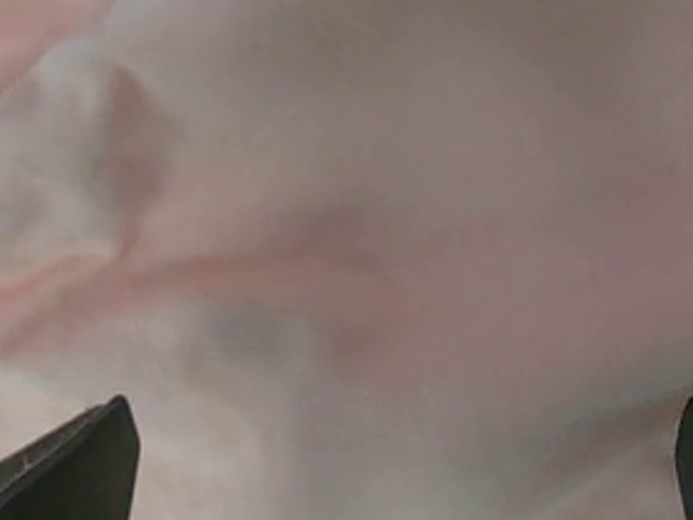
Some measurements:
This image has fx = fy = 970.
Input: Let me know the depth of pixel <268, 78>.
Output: 157 mm.
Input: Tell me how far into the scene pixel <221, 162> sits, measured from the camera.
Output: 164 mm.
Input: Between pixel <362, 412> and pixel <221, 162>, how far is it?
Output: 48 mm.
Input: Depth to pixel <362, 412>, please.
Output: 162 mm.
